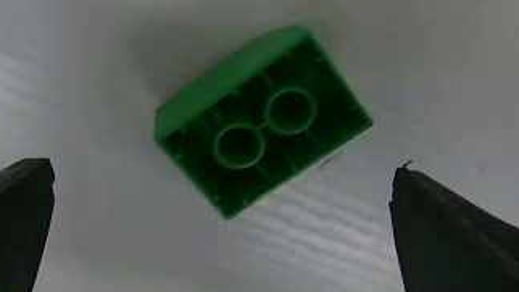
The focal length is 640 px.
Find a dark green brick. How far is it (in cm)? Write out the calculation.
Pixel: (261, 120)
Edges: (181, 170), (334, 68)
Apparent span = √((334 - 181)² + (170 - 68)²) = 184 px
Physical span ≈ 4.6 cm
Depth = focal length · physical span / apparent span = 640 · 4.6 / 184 = 16.0 cm
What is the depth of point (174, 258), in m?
0.201
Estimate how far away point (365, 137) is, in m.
0.190
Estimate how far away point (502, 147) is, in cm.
19.6
